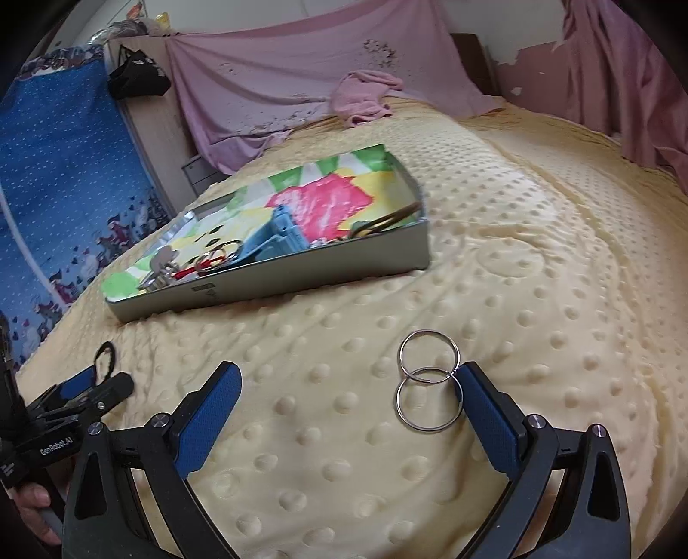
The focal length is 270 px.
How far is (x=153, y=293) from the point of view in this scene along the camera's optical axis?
18.7cm

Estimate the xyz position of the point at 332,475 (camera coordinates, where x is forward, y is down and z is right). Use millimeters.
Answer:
(84, 72, -5)

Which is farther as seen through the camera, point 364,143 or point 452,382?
point 364,143

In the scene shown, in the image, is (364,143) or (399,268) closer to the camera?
(399,268)

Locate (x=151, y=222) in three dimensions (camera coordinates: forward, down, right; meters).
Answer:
(0.951, -0.311, -0.901)

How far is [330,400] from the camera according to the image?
0.11m

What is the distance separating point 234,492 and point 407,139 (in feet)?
1.92

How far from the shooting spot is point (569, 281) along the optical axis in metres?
0.12

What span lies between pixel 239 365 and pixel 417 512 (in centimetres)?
11.4

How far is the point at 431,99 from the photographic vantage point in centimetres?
102.9

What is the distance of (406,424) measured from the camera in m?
0.09

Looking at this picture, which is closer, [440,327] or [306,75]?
[440,327]

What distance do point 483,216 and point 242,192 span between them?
0.35 meters

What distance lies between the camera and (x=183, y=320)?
187mm

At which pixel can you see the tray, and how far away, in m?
[301, 268], 0.165 m

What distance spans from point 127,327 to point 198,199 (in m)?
0.43

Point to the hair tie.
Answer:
(105, 359)

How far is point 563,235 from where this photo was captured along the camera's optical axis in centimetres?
15.6

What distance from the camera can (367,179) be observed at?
12.69 inches
